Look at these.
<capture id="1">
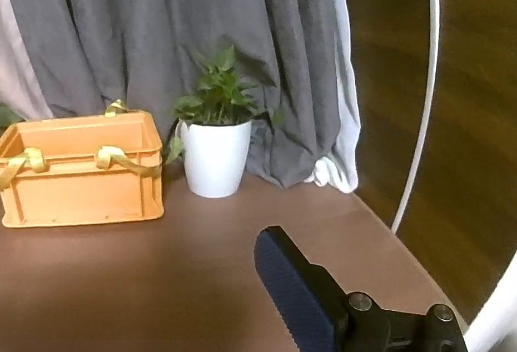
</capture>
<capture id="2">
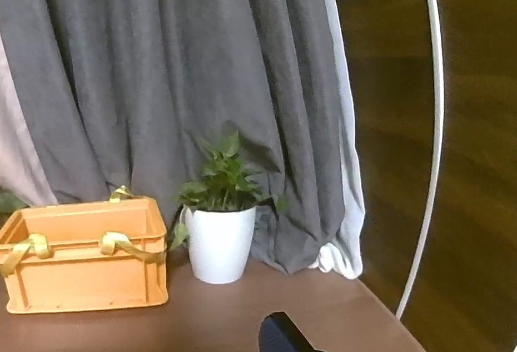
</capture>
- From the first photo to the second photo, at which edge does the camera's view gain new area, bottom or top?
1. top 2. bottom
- 1. top
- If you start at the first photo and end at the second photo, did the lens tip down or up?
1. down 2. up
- 2. up
